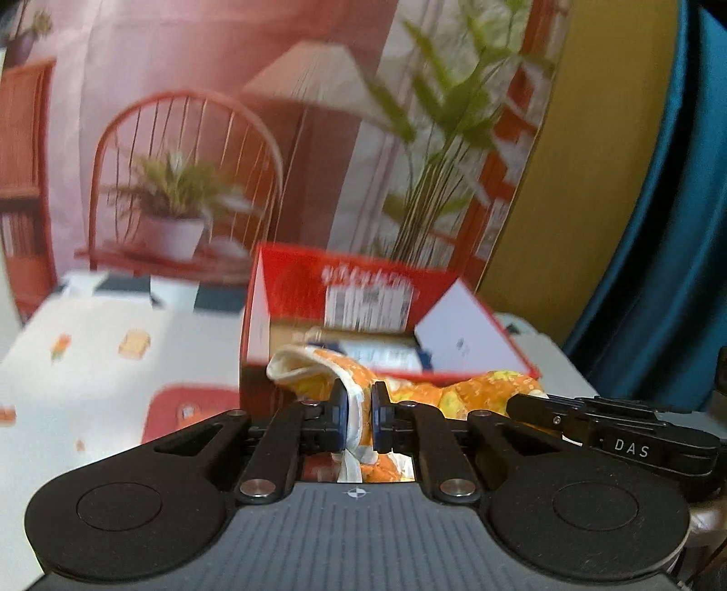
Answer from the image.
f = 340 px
How is the barcode label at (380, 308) positioned relative to the camera? Give its x, y, z in mm, where the axes are x right, y down, z forward.
[33, 3, 510]
